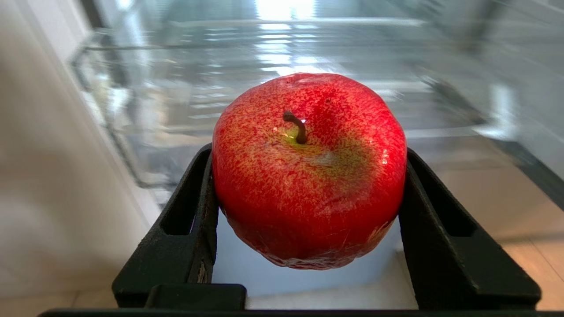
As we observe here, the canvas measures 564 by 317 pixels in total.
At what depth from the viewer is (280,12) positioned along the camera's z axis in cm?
46.6

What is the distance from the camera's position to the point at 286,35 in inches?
18.82
